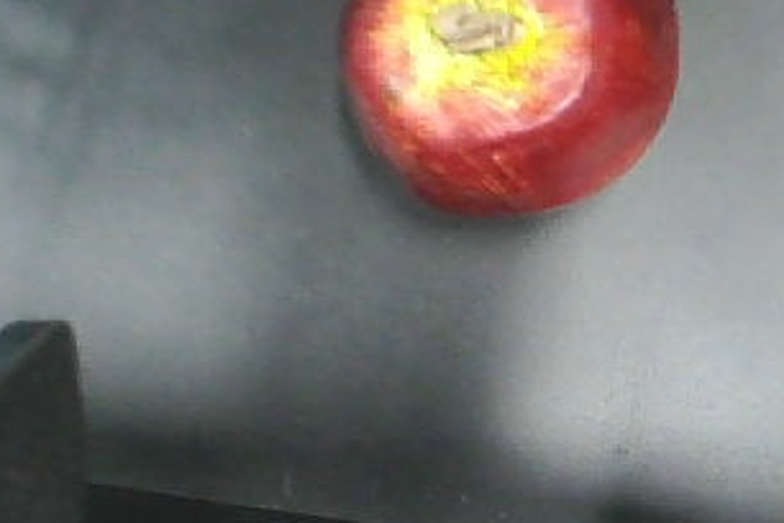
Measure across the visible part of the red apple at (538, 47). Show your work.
Actual size ≈ 7.3 cm
Opposite edges: (344, 47), (677, 47)
Size in pixels = 677 - 344 = 333 px
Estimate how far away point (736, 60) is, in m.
0.322
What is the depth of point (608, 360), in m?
0.319
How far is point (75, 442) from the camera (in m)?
0.119
